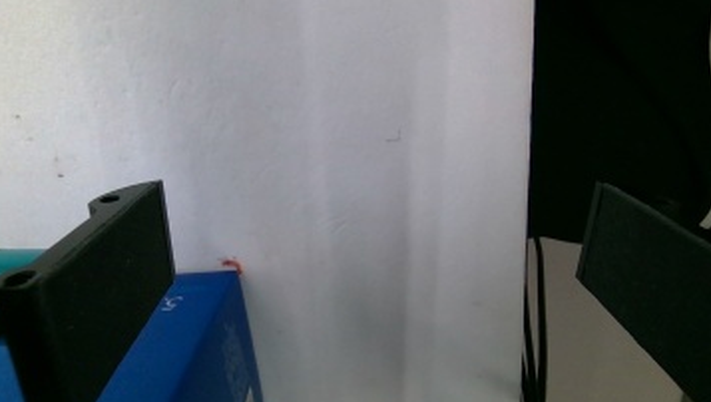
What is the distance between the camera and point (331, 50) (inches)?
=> I'd say 7.2 in.
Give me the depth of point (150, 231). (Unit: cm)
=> The depth is 8.8 cm.
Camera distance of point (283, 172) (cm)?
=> Estimated at 19.9 cm.
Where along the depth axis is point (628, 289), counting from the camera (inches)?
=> Point (628, 289) sits about 3.5 in away.
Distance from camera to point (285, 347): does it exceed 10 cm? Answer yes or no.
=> yes
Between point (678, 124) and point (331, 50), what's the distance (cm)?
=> Somewhere around 23.8 cm.
